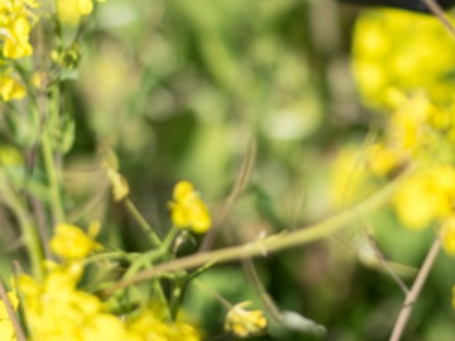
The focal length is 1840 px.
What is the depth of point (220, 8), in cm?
97.7
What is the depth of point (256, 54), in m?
1.010
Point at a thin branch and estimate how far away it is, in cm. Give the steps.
Location: (264, 242)
Edge pixels: (105, 290), (393, 194)
Span in pixels = √((393 - 105)² + (290 - 194)²) = 304 px
Physical span ≈ 9.4 cm
Distance = focal length · physical span / span in pixels = 1840 · 9.4 / 304 = 56.9 cm
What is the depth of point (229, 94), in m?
1.000
